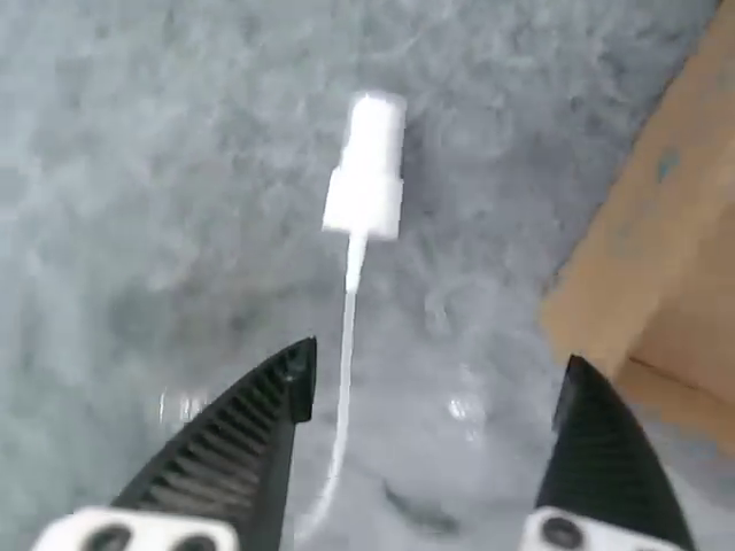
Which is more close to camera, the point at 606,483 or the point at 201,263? point at 606,483
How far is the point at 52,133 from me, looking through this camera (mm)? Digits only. 171
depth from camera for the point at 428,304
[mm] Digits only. 185
